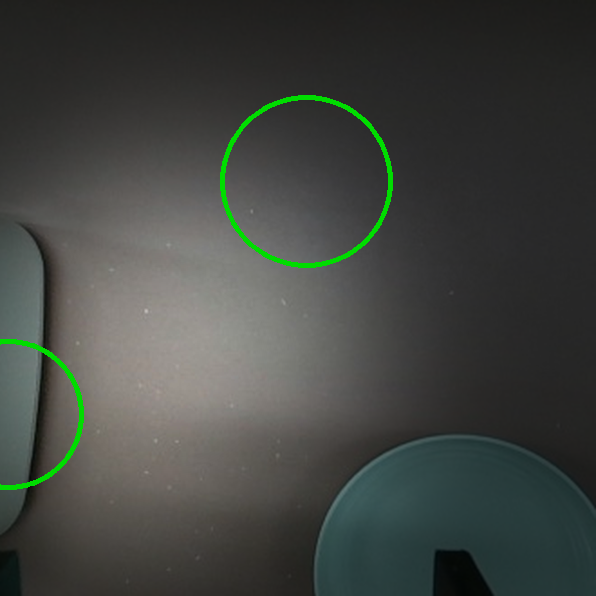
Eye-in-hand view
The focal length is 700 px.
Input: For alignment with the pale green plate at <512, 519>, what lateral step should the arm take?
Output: right 17.3 centimetres
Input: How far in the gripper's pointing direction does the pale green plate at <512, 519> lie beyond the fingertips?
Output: 30.3 centimetres
